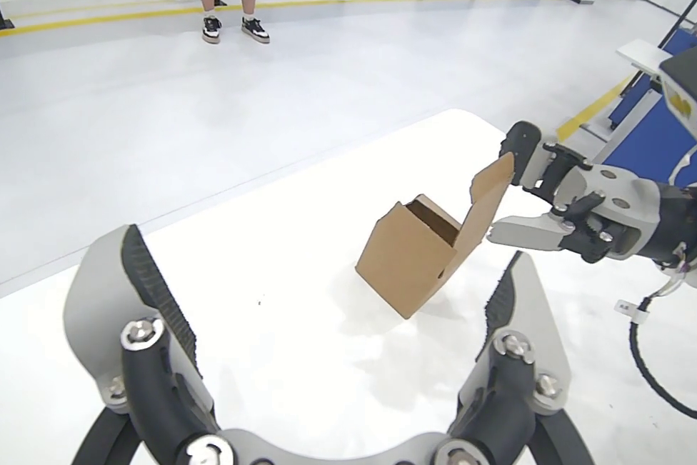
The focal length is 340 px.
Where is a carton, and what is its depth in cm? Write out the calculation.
Location: (413, 250)
Edge pixels: (374, 289), (510, 153)
Apparent size = sqrt((510 - 374)^2 + (289 - 153)^2) = 192 px
Physical size: about 18.4 cm
Distance = focal length * physical size / apparent size = 340 * 18.4 / 192 = 32.6 cm
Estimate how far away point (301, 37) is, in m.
2.511
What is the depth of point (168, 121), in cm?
157.0
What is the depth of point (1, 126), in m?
1.333
